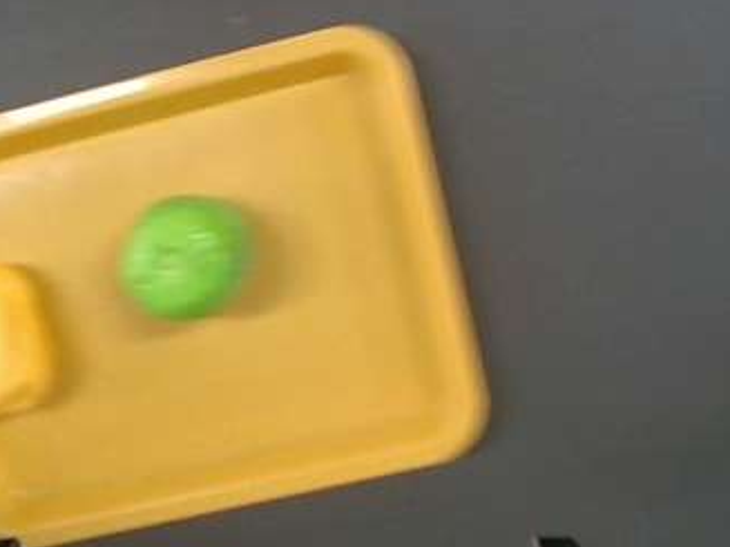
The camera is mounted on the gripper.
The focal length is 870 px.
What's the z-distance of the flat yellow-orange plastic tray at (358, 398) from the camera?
Somewhere near 540 mm.
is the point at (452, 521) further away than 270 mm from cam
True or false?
true
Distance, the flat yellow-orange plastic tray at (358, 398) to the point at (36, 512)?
My estimate is 216 mm.
